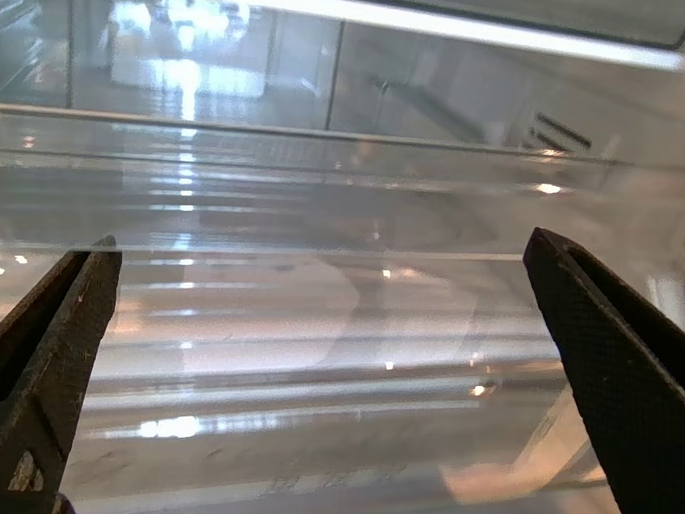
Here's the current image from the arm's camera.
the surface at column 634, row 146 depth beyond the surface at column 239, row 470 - 6.3 cm
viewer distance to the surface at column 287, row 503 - 26.9 cm
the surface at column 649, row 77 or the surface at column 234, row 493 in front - the surface at column 234, row 493
